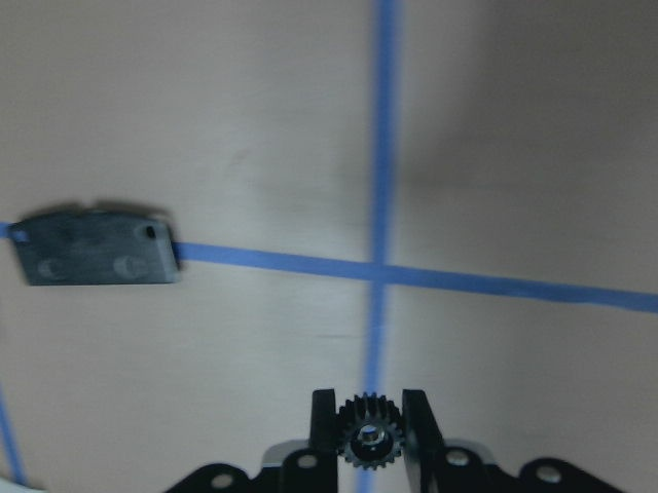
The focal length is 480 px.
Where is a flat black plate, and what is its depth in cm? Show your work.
Position in the image: (98, 252)
Edge pixels: (17, 249), (172, 246)
Span in the image = √((172 - 17)² + (249 - 246)²) = 155 px
Real span ≈ 8.4 cm
Distance from the camera = focal length · real span / span in the image = 480 · 8.4 / 155 = 26.0 cm
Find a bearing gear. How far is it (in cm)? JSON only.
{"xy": [367, 446], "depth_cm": 12.3}
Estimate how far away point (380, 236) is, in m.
0.237
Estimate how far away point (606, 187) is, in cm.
21.5
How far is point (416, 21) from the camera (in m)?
0.200
